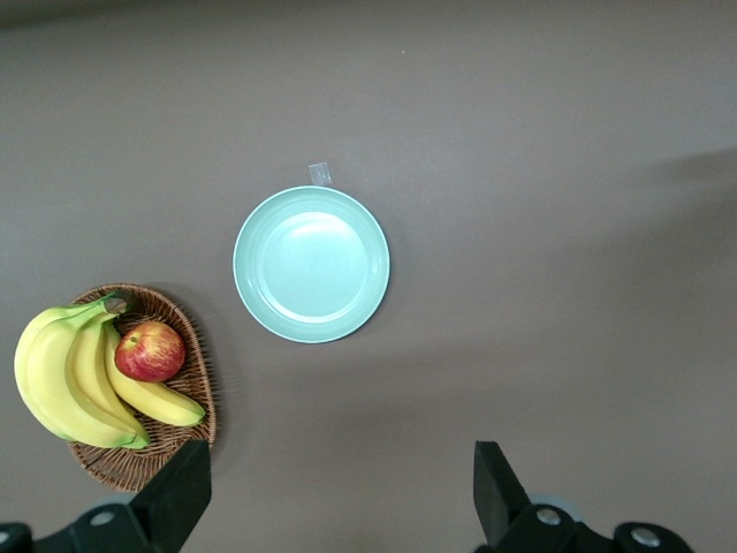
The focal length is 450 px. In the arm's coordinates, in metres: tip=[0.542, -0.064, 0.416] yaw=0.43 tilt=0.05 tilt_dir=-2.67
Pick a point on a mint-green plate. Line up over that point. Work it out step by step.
Mint-green plate: pixel (311, 256)
Going straight down, the gripper lands at: (380, 301)
Gap right in the picture ≈ -0.090 m
Gap up in the picture ≈ 0.059 m
Picture right, in the arm's axes = (cos(yaw), sin(yaw)) = (cos(0.43), sin(0.43)) = (0.909, 0.417)
Picture up, in the arm's axes = (-sin(yaw), cos(yaw)) = (-0.417, 0.909)
Move = gap right · picture right + gap up · picture up = -0.090 · (0.909, 0.417) + 0.059 · (-0.417, 0.909) = (-0.106, 0.016) m
New position = tip + move = (0.542, -0.064) + (-0.106, 0.016) = (0.436, -0.048) m
Length of the move = √((-0.106)² + 0.016²) = 0.107 m
Lined up already (within 0.02 m)? 0.107 ≥ 0.02, so no
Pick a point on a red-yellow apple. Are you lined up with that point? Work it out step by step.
Red-yellow apple: pixel (150, 354)
Going straight down, the gripper lands at: (380, 301)
Gap right in the picture ≈ -0.273 m
Gap up in the picture ≈ -0.052 m
Picture right, in the arm's axes = (cos(yaw), sin(yaw)) = (cos(0.43), sin(0.43)) = (0.909, 0.417)
Picture up, in the arm's axes = (-sin(yaw), cos(yaw)) = (-0.417, 0.909)
Move = gap right · picture right + gap up · picture up = -0.273 · (0.909, 0.417) + (-0.052) · (-0.417, 0.909) = (-0.226, -0.161) m
New position = tip + move = (0.542, -0.064) + (-0.226, -0.161) = (0.316, -0.225) m
Length of the move = √((-0.226)² + (-0.161)²) = 0.277 m
Lined up (within 0.02 m)? 0.277 ≥ 0.02, so no
